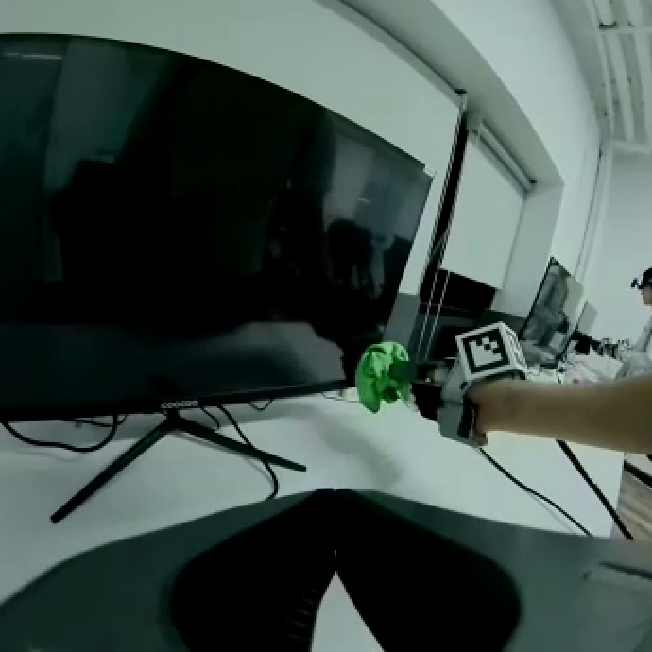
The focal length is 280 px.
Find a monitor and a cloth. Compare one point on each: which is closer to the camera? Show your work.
Monitor: at (144, 233), depth ~ 22.0 cm
Cloth: at (386, 375), depth ~ 45.2 cm
Depths: 22.0 < 45.2
Answer: monitor
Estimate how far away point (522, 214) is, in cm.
135.1
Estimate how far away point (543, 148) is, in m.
0.93
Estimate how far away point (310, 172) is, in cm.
28.0
